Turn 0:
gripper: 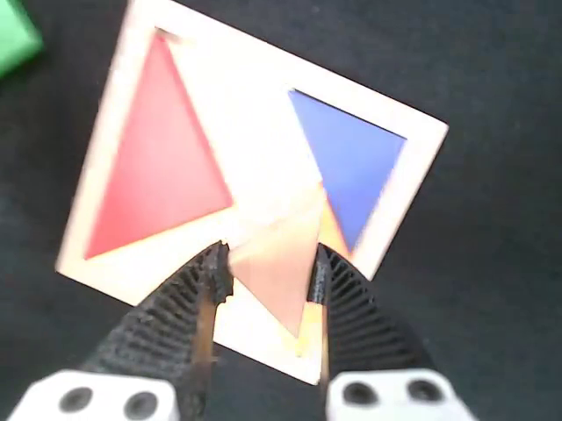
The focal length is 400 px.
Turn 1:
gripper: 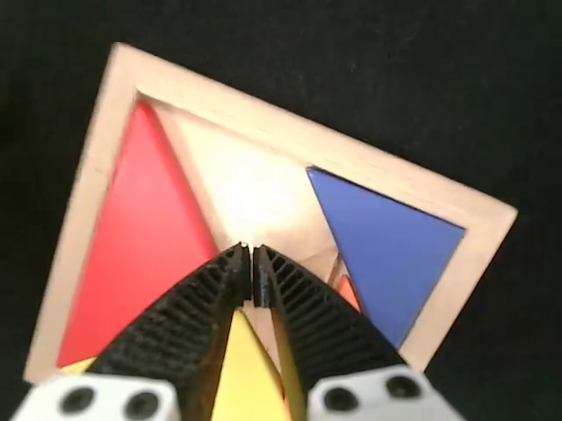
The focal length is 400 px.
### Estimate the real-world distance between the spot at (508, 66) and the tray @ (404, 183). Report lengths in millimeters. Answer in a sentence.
The 3D distance between the spot at (508, 66) and the tray @ (404, 183) comes to 42 millimeters.

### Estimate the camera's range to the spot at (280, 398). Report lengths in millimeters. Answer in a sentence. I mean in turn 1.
The spot at (280, 398) has a depth from the camera of 133 millimeters.

